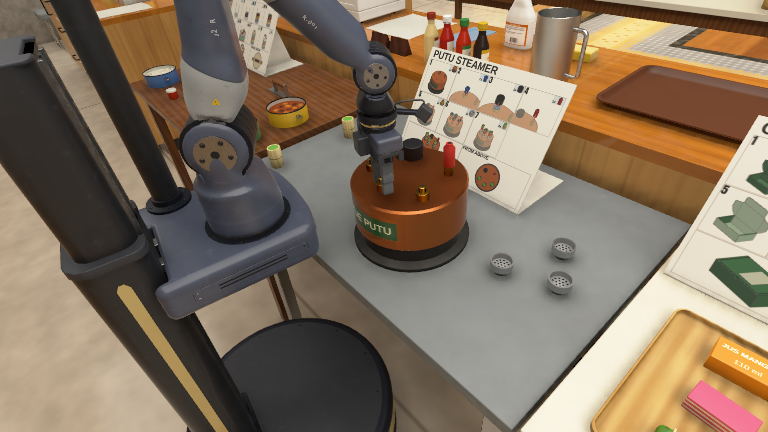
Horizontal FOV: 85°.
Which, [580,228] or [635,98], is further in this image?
[635,98]

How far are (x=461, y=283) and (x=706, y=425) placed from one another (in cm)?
41.2

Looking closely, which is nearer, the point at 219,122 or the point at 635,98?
the point at 219,122

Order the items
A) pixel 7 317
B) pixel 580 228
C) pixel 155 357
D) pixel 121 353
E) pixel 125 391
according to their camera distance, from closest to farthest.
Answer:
pixel 155 357, pixel 580 228, pixel 125 391, pixel 121 353, pixel 7 317

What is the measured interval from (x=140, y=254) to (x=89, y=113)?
376.3 cm

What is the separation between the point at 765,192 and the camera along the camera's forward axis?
681 millimetres

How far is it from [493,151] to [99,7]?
113.37 inches

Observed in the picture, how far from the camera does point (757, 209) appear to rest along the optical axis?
2.256ft

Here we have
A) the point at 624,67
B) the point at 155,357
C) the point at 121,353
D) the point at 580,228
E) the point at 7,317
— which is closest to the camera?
the point at 155,357

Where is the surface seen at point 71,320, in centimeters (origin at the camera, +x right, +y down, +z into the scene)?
(-135.3, 45.2, 181.5)

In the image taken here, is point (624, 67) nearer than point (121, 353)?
Yes

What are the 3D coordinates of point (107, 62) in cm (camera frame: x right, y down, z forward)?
(-44.8, -24.8, 67.9)

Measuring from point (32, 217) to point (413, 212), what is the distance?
2.685 m

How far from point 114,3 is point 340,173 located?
2.576m

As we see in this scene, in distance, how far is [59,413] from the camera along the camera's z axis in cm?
148.6

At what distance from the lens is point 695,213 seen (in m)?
0.921

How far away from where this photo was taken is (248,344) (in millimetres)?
1350

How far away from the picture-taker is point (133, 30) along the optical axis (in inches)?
97.19

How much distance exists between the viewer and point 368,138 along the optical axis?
73.1 cm

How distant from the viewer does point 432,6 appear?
559.8 cm

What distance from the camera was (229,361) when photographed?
4.286 feet

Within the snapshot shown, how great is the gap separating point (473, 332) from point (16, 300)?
87.03 inches

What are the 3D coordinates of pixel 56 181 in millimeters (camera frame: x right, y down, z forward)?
(-430, -45, 551)
